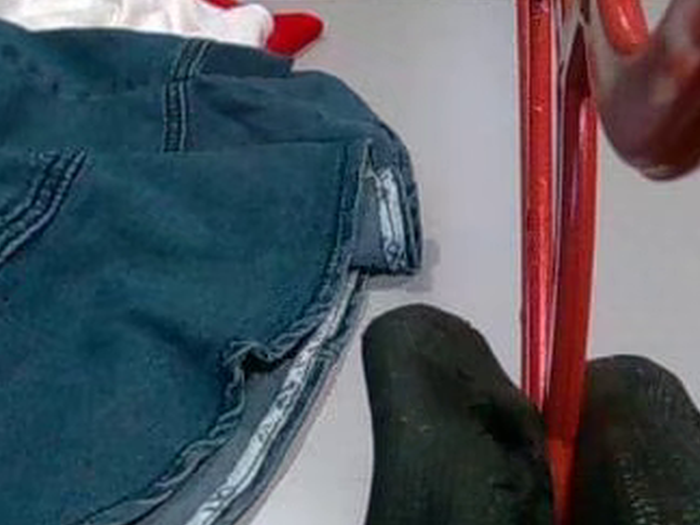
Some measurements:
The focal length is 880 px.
Can you measure the surface at <154, 247> to the surface at <167, 374>? Answer: Around 6.5 cm, point to point.
What distance is the surface at <122, 491> from the camera at? Answer: I'd estimate 25.5 cm.
Work out how far the surface at <167, 374> is from the camera's viewpoint. Answer: Maybe 29.0 cm.
How far away does the surface at <128, 357> sit from the point where this was shot? Answer: Roughly 29.4 cm.
How much further from the camera does the surface at <193, 299> appear to be than the surface at <500, 517>? Answer: Just about 25.3 cm.
need distance the surface at <193, 299> to the surface at <500, 517> Answer: Roughly 26.1 cm.
camera to the surface at <405, 152> distance pls Answer: 42.2 cm or so.
What's the camera depth reading for the surface at <154, 247>? Answer: I'd say 33.9 cm.
